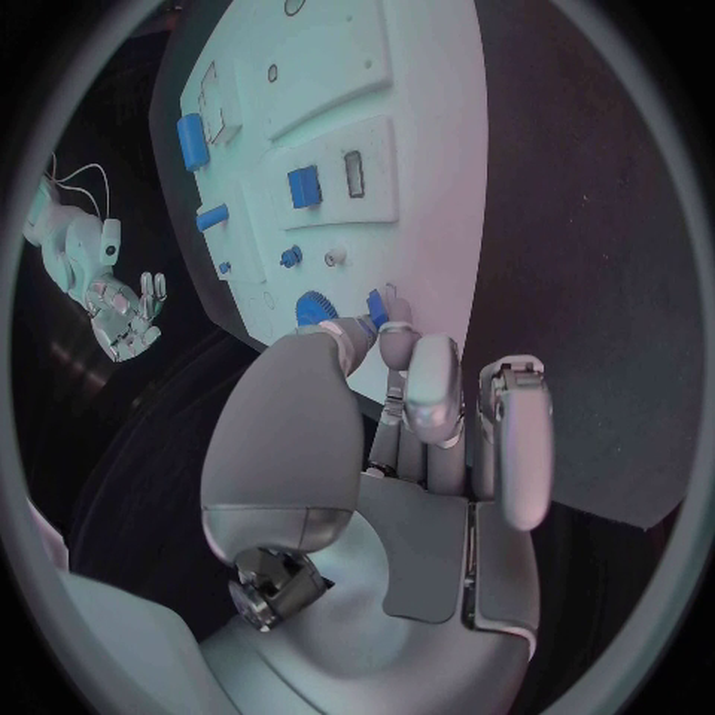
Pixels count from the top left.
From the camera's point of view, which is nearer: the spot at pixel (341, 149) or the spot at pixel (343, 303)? spot at pixel (341, 149)
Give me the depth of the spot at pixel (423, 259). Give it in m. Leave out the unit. 0.122
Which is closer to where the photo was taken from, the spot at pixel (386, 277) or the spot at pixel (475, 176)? spot at pixel (475, 176)
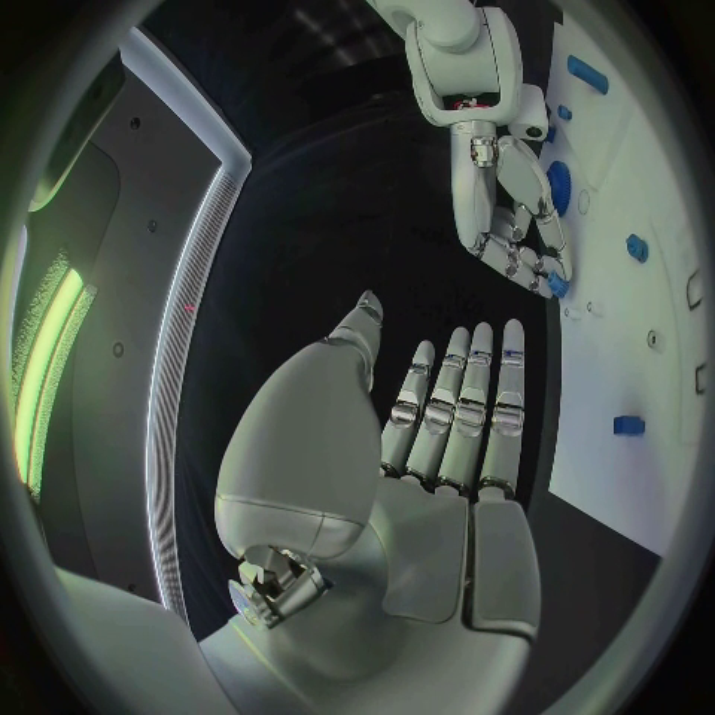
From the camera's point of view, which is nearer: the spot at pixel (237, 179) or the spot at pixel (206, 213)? spot at pixel (206, 213)
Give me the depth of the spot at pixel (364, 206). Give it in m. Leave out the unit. 0.644
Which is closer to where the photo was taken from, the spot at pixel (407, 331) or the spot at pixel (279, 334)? spot at pixel (407, 331)
